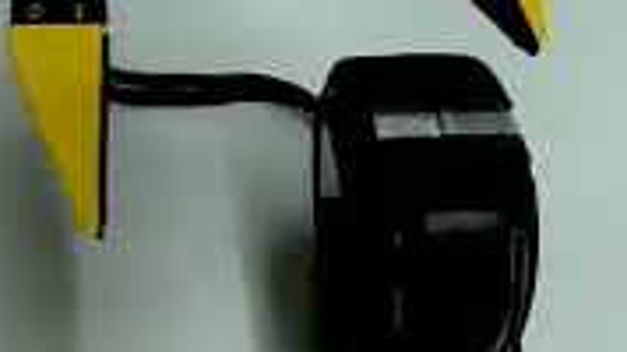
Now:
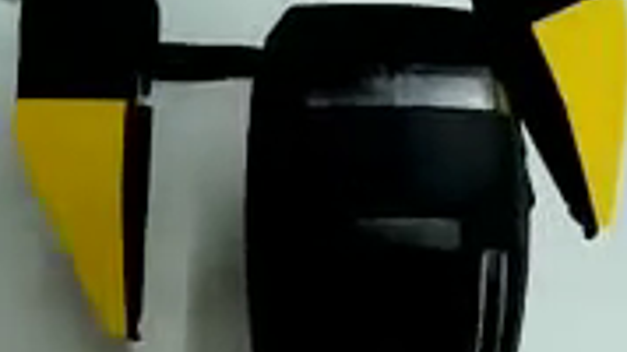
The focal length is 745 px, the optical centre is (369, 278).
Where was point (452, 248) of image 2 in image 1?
[484, 210]
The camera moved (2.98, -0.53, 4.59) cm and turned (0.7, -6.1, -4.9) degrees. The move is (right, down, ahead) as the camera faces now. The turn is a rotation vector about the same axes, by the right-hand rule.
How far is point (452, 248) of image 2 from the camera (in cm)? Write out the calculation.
In image 1: (484, 210)
Lens distortion: small
Without the rotation = (484, 210) rotated by (-0.7, 6.1, 4.9) degrees = (572, 231)
Parallax in x = 572 - 452 = 120 px
Pixels from centre = 572 - 369 = 203 px
Depth = (focal length · move right - pixels from centre · move ahead) / parallax = (745 · 2.98 - 203 · 4.59) / 120 = (2220.1 - 931.77) / 120 = 1288.33 / 120 = 10.7 cm
